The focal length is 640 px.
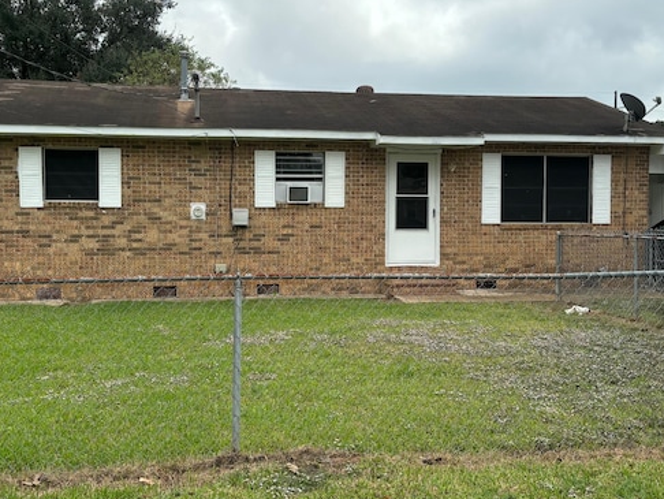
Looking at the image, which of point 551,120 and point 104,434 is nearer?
point 104,434

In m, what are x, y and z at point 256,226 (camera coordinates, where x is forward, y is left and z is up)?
(11.39, 1.34, 0.42)

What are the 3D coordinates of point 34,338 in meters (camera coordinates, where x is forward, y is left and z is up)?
(7.47, 3.43, -1.02)

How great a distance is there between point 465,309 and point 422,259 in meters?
2.35

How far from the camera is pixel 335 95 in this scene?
14.9m

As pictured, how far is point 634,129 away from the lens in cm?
1232

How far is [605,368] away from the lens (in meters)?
6.29

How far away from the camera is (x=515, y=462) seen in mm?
3923

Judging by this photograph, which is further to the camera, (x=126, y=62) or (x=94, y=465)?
(x=126, y=62)

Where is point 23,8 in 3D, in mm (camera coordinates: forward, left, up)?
(36213, 17482, 13653)

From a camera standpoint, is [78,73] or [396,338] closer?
[396,338]

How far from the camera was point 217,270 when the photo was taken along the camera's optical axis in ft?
37.1

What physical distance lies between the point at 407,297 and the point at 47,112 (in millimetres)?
7064

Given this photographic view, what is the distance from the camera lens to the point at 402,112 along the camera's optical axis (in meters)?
13.2

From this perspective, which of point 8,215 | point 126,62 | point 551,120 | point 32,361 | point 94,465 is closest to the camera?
point 94,465

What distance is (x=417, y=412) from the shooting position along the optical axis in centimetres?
488

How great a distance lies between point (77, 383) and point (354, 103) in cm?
977

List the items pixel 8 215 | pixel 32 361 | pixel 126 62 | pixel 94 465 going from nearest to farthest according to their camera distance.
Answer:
pixel 94 465 < pixel 32 361 < pixel 8 215 < pixel 126 62

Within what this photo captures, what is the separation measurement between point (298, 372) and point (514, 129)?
25.2 ft

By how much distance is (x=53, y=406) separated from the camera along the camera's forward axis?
497 cm

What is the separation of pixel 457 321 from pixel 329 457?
196 inches

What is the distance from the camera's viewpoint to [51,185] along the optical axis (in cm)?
1093

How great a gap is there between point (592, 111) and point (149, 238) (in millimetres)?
9858
